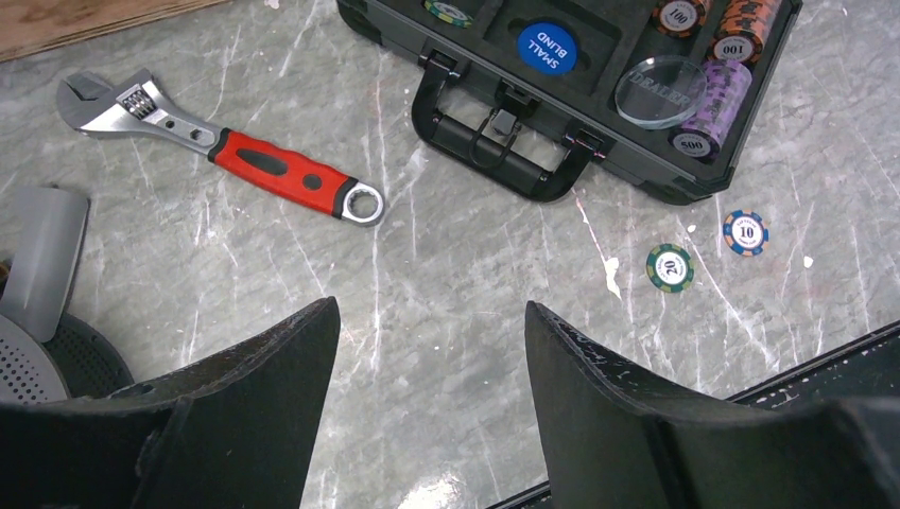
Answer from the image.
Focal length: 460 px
Looking at the image, does the wrench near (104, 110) sit to the right of the end effector? Reply YES or NO.
NO
Where does the green chip near (670, 264) sit, left or right, with respect to the gripper?
right
In this image, is the case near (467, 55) less than 10 cm from the tips of the fingers? Reply YES or NO.
NO
